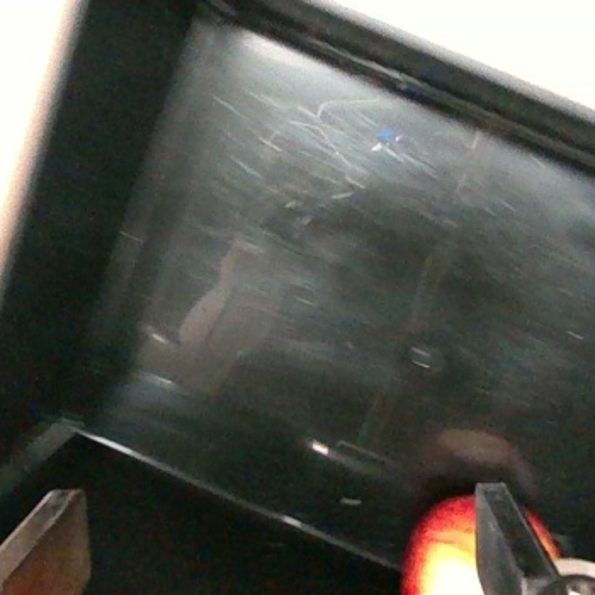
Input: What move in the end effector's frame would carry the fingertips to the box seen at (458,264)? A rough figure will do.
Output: Right: 7 centimetres, then up: 4 centimetres, then forward: 14 centimetres.
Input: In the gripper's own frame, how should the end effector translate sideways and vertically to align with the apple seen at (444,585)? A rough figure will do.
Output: Right: 6 centimetres, then down: 8 centimetres.
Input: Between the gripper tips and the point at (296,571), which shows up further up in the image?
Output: The gripper tips.
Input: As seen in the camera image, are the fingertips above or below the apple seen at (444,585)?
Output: Above.
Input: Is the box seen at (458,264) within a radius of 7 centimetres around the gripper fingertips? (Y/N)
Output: N.
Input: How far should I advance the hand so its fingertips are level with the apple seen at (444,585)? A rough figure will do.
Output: 9 centimetres.
